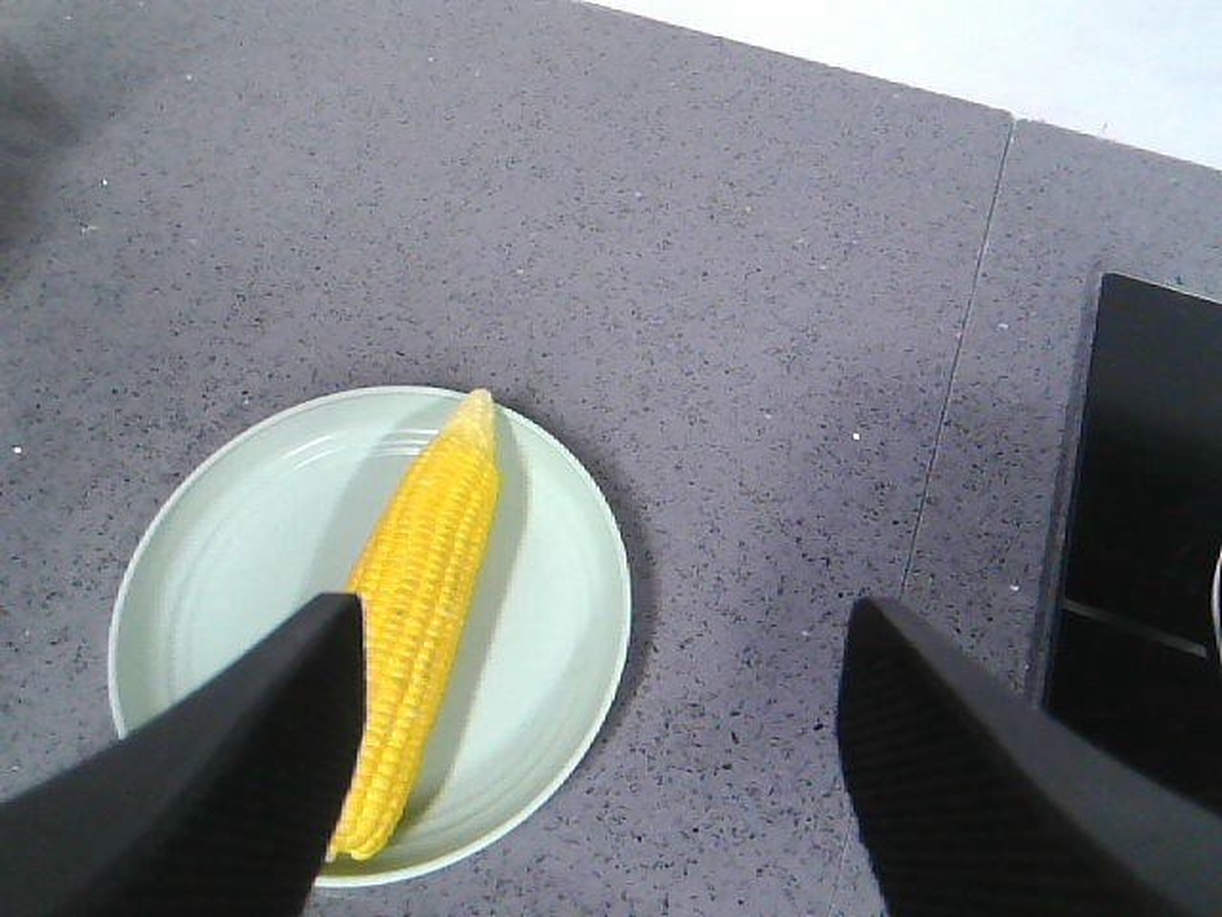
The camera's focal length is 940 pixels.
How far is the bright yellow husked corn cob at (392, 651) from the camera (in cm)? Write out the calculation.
Physical size: about 17.6 cm
Endpoints: (334, 857), (464, 398)
Size in pixels = sqrt((464 - 334)^2 + (857 - 398)^2) = 477 px
Depth = focal length * physical size / size in pixels = 940 * 17.6 / 477 = 34.7 cm
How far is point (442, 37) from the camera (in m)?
0.57
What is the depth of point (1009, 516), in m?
0.42
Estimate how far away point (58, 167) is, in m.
0.51
